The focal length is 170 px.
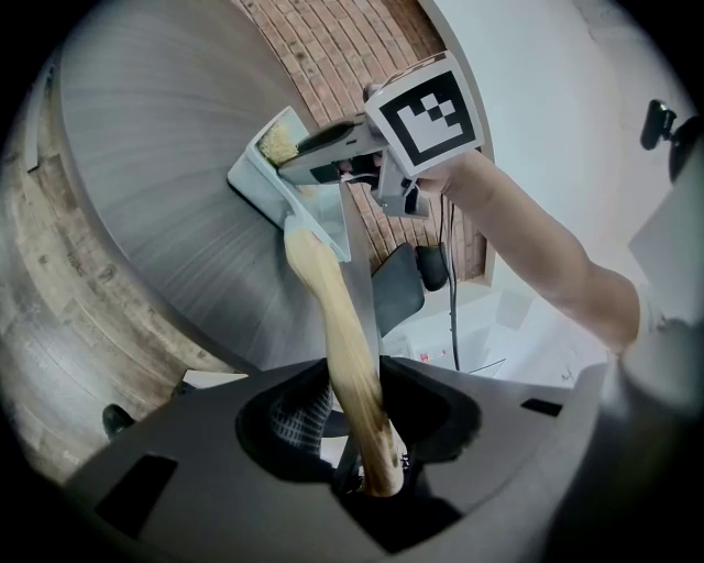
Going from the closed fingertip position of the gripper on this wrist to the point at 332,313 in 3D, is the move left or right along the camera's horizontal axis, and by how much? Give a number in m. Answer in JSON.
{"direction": "left", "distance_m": 0.021}

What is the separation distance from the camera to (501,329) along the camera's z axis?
3.742 ft

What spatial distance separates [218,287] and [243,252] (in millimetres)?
34

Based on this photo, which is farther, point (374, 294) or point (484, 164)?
point (374, 294)

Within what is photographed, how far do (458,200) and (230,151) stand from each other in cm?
23.8

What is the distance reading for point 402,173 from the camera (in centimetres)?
12.1

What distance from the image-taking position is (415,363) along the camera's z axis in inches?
3.17

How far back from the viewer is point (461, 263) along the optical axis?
0.99 metres

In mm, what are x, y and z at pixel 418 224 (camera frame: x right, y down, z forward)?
(347, -293, 842)

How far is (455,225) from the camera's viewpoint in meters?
0.83

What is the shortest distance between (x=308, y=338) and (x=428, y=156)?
17.7 cm

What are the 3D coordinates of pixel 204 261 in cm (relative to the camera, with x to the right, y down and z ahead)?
(-8.2, -1.0, 7.2)

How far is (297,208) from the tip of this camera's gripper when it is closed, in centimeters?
12.4

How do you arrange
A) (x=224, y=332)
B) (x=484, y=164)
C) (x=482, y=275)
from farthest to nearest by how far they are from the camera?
(x=482, y=275) → (x=484, y=164) → (x=224, y=332)

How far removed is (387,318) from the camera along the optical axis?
3.154ft

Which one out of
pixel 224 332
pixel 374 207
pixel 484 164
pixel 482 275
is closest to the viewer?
pixel 224 332

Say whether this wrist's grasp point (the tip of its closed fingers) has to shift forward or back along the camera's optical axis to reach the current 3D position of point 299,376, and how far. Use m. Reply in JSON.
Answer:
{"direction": "back", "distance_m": 0.042}

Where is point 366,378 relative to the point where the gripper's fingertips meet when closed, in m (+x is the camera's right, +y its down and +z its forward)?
(-0.001, 0.000, -0.030)

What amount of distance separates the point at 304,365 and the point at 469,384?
77 millimetres

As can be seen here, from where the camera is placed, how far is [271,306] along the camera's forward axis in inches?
4.40

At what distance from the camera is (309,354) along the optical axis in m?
0.13

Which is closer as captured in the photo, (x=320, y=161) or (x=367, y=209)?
(x=320, y=161)

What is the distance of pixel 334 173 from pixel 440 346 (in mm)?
1466

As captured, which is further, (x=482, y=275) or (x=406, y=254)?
(x=482, y=275)

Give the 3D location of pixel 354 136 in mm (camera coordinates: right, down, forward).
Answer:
(0, -127, 122)

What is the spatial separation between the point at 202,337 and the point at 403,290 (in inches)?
36.09

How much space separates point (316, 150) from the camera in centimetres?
13.6
